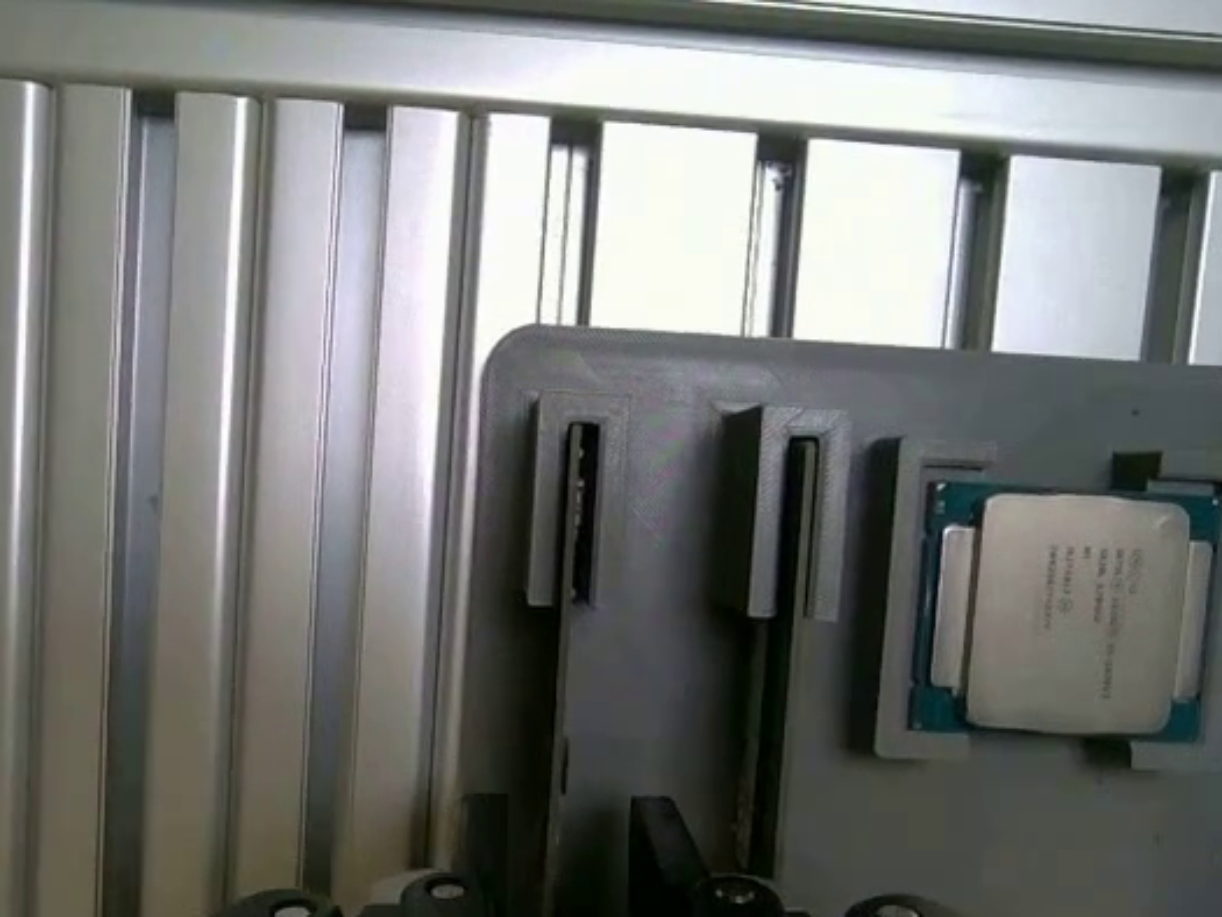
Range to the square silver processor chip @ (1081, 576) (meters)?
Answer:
Maybe 0.159 meters.
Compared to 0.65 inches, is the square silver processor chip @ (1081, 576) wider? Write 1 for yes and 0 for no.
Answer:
1
